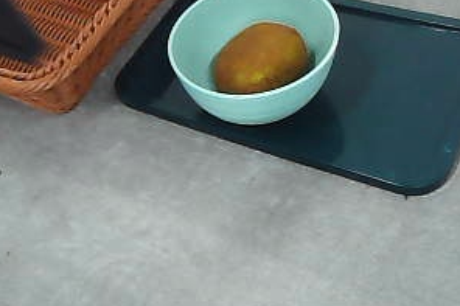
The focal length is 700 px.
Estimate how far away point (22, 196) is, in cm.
52.2
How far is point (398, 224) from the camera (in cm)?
44.9
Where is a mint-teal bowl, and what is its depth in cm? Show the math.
Location: (201, 59)
Edge pixels: (187, 91), (331, 5)
Size in pixels = sqrt((331 - 187)^2 + (91 - 5)^2) = 168 px
True size: about 11.9 cm
Distance = focal length * true size / size in pixels = 700 * 11.9 / 168 = 49.6 cm
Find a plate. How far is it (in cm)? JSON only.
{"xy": [421, 107], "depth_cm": 49.4}
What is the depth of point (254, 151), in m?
0.507
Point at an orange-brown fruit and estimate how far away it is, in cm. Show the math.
Location: (261, 56)
Edge pixels: (211, 74), (306, 42)
Size in pixels = sqrt((306 - 211)^2 + (74 - 42)^2) = 100 px
True size: about 7.0 cm
Distance = focal length * true size / size in pixels = 700 * 7.0 / 100 = 49.0 cm
